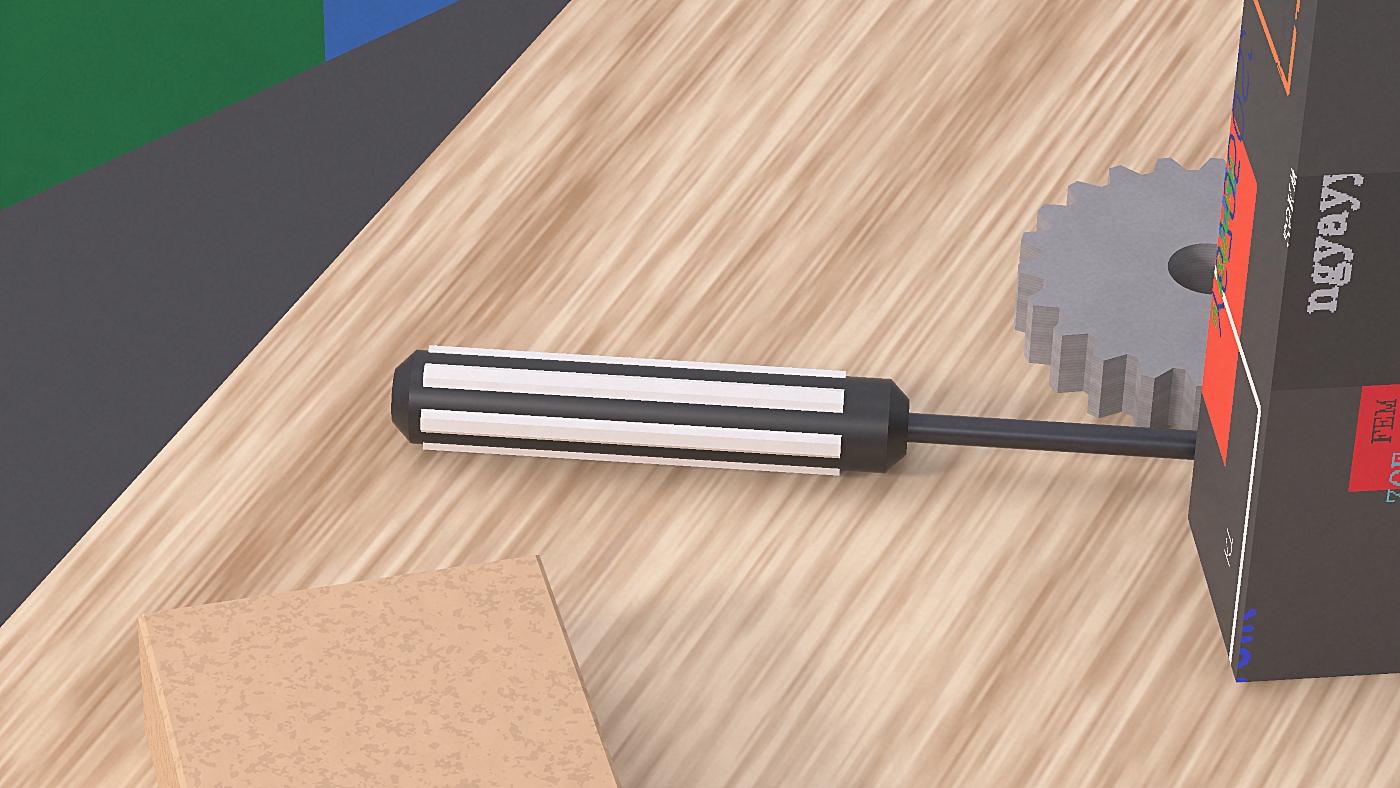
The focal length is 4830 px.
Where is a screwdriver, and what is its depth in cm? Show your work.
Pixel: (706, 414)
Edges: (392, 395), (1195, 445)
Span in pixels = sqrt((1195 - 392)^2 + (445 - 395)^2) = 805 px
Actual span ≈ 12.2 cm
Distance from the camera = focal length * actual span / span in pixels = 4830 * 12.2 / 805 = 73.2 cm
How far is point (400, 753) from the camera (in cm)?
65.6
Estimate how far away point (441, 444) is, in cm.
74.0
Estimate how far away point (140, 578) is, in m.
0.719
